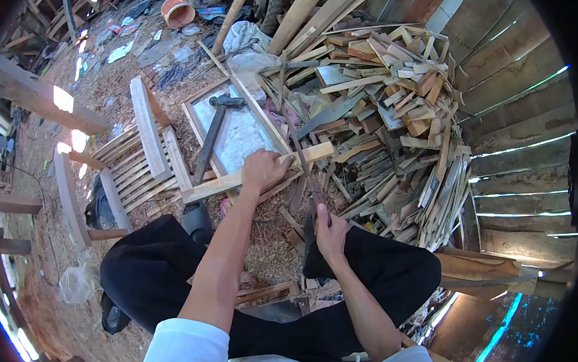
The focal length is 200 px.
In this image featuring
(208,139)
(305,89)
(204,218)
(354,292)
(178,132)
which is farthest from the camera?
(305,89)

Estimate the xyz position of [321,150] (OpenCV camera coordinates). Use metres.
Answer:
(0.081, -0.076, 0.499)

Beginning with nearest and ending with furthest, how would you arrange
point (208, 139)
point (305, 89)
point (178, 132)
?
point (208, 139) → point (178, 132) → point (305, 89)

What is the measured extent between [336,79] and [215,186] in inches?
22.95

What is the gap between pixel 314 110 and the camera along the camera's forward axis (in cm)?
82.2

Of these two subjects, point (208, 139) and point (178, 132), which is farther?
point (178, 132)

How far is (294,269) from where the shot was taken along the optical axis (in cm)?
71.1

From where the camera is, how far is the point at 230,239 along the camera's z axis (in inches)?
11.04

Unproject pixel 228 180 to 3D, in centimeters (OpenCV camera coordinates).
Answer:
(-14.7, -0.2, 47.4)

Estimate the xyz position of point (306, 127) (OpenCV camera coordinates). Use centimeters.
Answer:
(7.1, -21.1, 78.0)

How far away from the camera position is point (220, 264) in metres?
0.237

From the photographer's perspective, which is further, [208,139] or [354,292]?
[208,139]

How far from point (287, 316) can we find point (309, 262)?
23.8 centimetres

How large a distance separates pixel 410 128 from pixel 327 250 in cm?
49.3

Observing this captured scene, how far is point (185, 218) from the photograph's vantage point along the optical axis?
0.654 meters

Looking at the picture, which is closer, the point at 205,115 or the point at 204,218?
the point at 205,115

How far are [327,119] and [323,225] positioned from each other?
45.4 centimetres

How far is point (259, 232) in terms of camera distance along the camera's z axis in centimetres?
72.2

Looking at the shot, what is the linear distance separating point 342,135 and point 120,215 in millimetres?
966

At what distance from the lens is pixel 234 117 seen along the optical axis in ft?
1.806

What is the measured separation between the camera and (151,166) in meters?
0.378

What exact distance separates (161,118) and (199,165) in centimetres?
34.9

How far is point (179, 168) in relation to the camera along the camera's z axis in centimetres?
65.3
